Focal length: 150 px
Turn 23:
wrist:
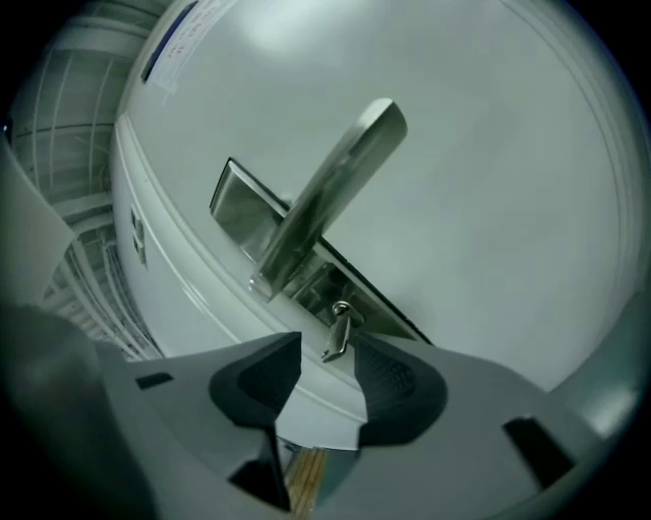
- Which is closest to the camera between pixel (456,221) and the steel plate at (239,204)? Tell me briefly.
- Should be pixel (456,221).
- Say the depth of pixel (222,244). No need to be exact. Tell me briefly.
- Looks like 18 cm.
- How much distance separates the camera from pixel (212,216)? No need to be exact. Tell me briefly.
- Estimated at 16 cm.
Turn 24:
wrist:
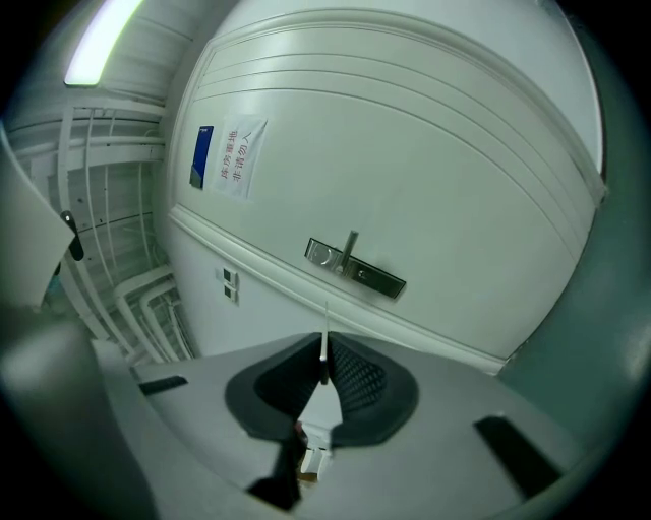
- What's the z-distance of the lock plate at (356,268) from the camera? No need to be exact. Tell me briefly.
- About 47 cm.
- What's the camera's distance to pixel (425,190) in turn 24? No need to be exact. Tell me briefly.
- 34 cm.
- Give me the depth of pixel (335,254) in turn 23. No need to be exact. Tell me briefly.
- Roughly 14 cm from the viewpoint.
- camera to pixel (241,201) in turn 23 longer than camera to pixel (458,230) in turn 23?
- yes
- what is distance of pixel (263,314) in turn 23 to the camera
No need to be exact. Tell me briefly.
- Roughly 20 cm from the viewpoint.
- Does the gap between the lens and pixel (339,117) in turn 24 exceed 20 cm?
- yes
